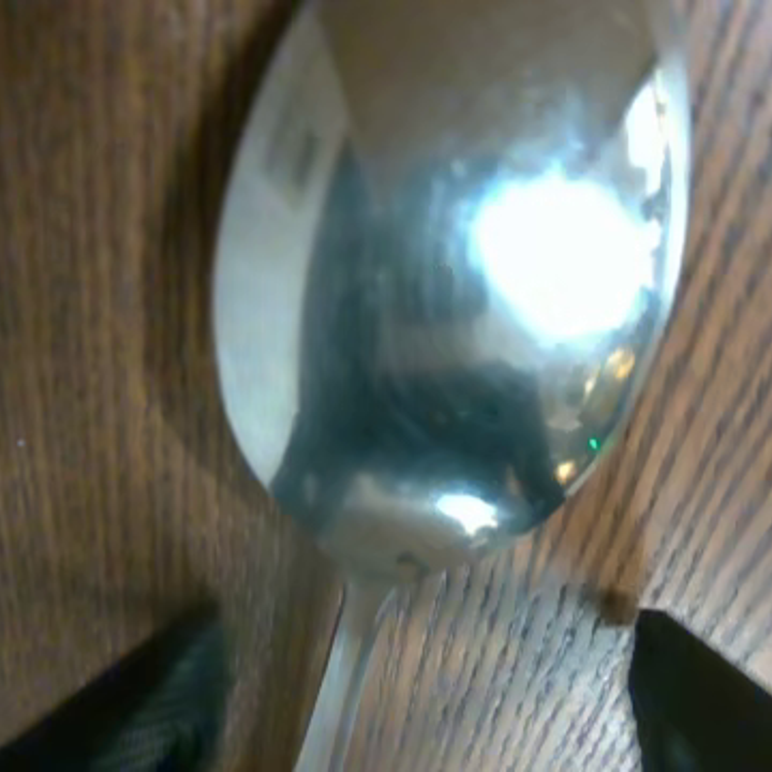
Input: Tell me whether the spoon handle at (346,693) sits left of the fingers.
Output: Yes
